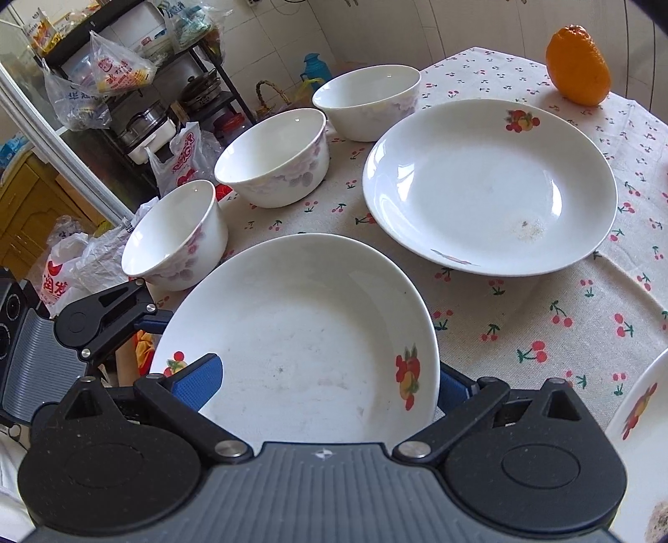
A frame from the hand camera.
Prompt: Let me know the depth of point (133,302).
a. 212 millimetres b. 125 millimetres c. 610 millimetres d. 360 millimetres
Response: a.

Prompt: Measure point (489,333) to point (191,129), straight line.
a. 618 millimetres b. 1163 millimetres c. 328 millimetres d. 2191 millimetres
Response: b.

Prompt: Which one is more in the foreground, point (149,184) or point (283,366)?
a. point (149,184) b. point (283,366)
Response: b.

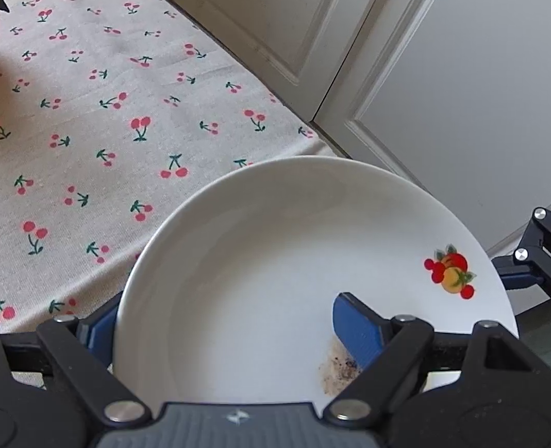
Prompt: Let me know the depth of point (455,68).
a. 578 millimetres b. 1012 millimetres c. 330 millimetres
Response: a.

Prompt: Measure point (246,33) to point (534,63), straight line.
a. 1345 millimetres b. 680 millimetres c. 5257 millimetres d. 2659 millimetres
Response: b.

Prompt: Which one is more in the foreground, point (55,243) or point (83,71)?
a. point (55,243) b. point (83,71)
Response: a.

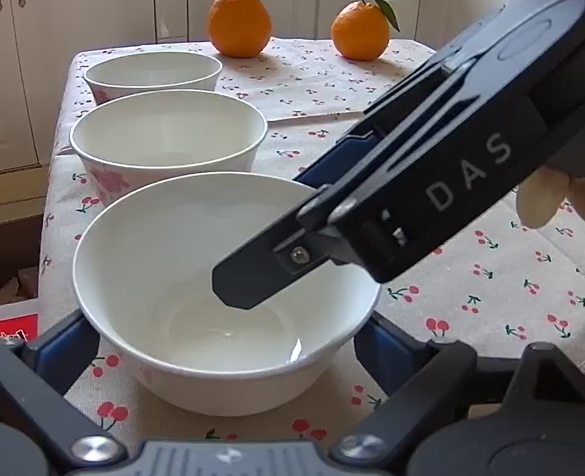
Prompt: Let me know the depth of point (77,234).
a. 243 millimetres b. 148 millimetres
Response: a.

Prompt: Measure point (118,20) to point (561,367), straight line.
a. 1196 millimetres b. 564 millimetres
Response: a.

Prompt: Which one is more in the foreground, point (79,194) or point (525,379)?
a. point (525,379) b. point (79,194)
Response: a.

